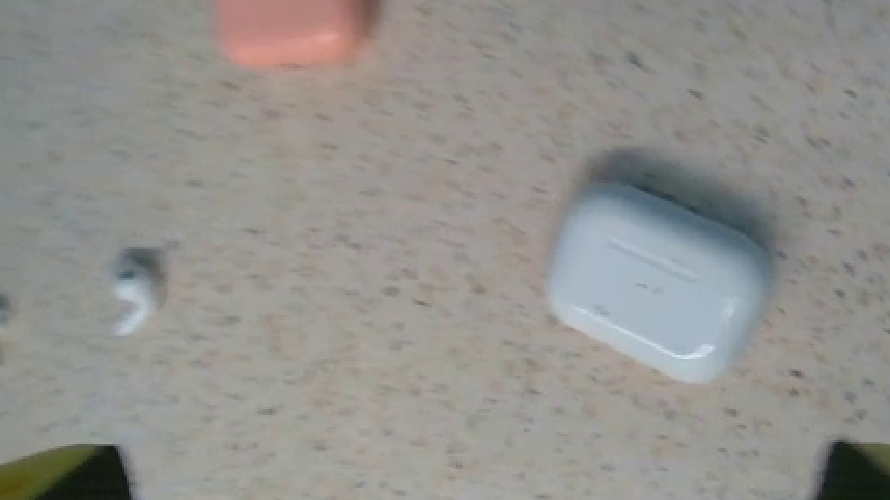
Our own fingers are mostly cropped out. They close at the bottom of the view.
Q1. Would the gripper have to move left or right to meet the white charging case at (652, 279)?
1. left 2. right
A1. 2. right

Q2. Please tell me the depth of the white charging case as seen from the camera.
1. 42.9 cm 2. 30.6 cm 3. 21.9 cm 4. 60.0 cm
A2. 3. 21.9 cm

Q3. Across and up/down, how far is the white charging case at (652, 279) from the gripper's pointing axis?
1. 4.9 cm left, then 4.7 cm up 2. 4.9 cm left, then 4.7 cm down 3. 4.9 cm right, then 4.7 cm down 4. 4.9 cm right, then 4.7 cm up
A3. 3. 4.9 cm right, then 4.7 cm down

